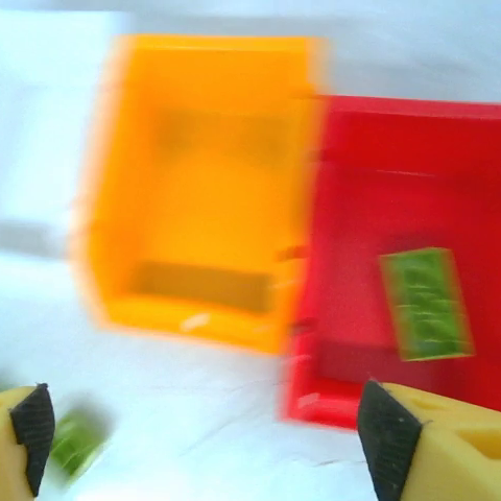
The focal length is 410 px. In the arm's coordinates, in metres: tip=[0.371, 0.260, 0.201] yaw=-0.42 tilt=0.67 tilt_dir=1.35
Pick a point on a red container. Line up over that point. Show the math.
Red container: at (415, 174)
Spot straight below the gripper: (247, 356)
Gap right in the picture ≈ 0.116 m
Gap up in the picture ≈ 0.118 m
Picture right, in the arm's axes = (cos(yaw), sin(yaw)) = (cos(-0.42), sin(-0.42)) = (0.913, -0.408)
Picture up, in the arm's axes = (-sin(yaw), cos(yaw)) = (0.408, 0.913)
Move = gap right × picture right + gap up × picture up = 0.116 × (0.913, -0.408) + 0.118 × (0.408, 0.913) = (0.154, 0.060) m
Target = tip + move = (0.371, 0.260) + (0.154, 0.060) = (0.525, 0.320) m
Distance to move = √(0.154² + 0.060²) = 0.165 m
Lined up before moving (within 0.02 m)? 0.165 ≥ 0.02, so no
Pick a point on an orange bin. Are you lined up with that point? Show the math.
Orange bin: at (190, 239)
Spot straight below the gripper: (247, 356)
Gap right in the picture ≈ -0.038 m
Gap up in the picture ≈ 0.083 m
Picture right, in the arm's axes = (cos(yaw), sin(yaw)) = (cos(-0.42), sin(-0.42)) = (0.913, -0.408)
Picture up, in the arm's axes = (-sin(yaw), cos(yaw)) = (0.408, 0.913)
Move = gap right × picture right + gap up × picture up = -0.038 × (0.913, -0.408) + 0.083 × (0.408, 0.913) = (-0.001, 0.091) m
Target = tip + move = (0.371, 0.260) + (-0.001, 0.091) = (0.370, 0.351) m
Distance to move = √((-0.001)² + 0.091²) = 0.091 m
Lined up (within 0.02 m)? 0.091 ≥ 0.02, so no
